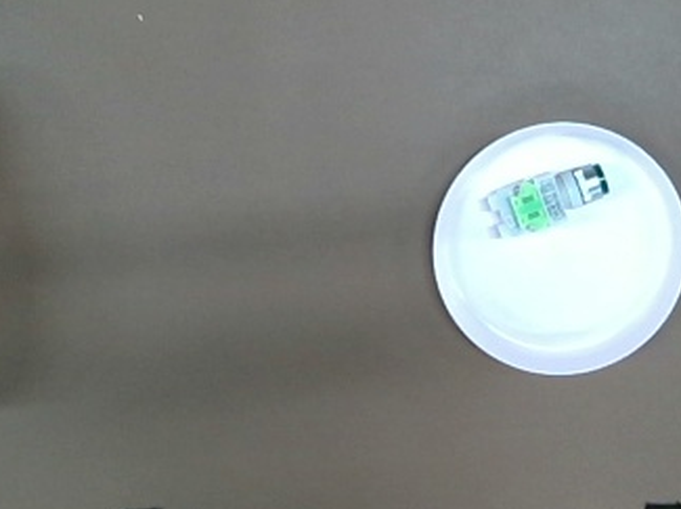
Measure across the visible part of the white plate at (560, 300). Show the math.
Real size: about 18.5 cm
Edges: (561, 122), (561, 373)
Size in the image = 373 - 122 = 251 px
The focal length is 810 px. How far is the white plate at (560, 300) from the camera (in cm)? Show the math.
Distance from the camera = focal length * real size / size in the image = 810 * 18.5 / 251 = 59.7 cm
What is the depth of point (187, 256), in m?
0.603
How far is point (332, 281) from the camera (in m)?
0.606
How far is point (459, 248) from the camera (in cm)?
59.8
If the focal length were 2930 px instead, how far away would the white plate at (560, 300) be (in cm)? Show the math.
Distance from the camera = focal length * real size / size in the image = 2930 * 18.5 / 251 = 216.0 cm
